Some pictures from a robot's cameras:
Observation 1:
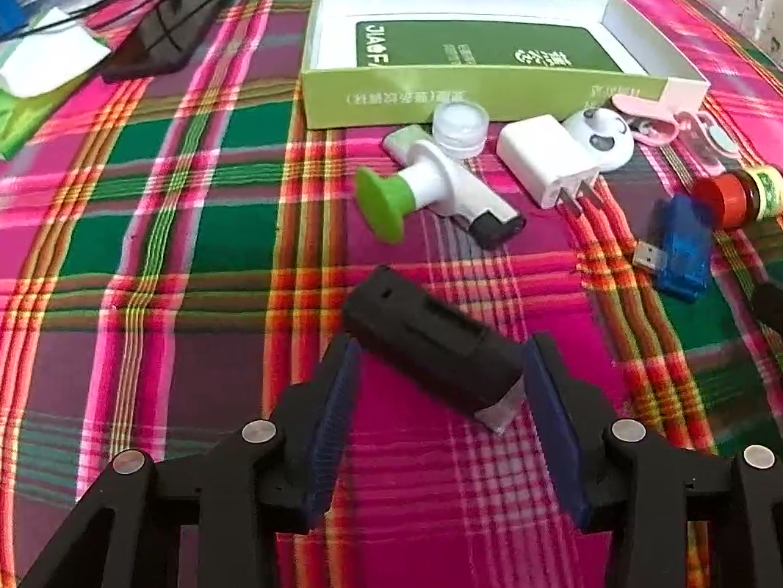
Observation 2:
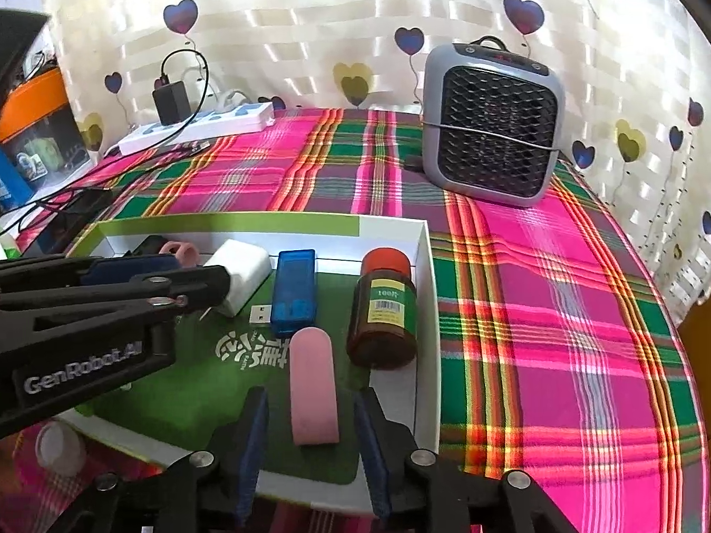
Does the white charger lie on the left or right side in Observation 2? Left.
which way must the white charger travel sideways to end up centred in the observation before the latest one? Left.
